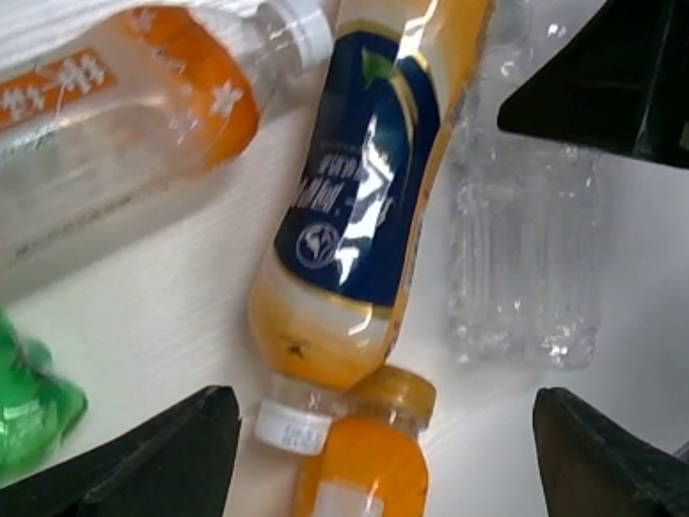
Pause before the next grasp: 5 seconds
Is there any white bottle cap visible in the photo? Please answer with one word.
Yes

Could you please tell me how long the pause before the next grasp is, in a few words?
5 seconds

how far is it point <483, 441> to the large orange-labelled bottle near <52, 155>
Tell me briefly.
Best guess: 24.1cm.

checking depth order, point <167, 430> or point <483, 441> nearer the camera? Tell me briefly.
Point <167, 430> is closer to the camera.

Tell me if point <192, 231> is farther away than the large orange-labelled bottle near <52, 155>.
Yes.

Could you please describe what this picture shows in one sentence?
Several plastic bottles, some with orange or dark blue on them, lie on a pale surface beside a shiny green object, with black gripper parts at the edges of the view.

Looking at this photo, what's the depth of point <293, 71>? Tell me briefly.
It's roughly 28.4cm from the lens.

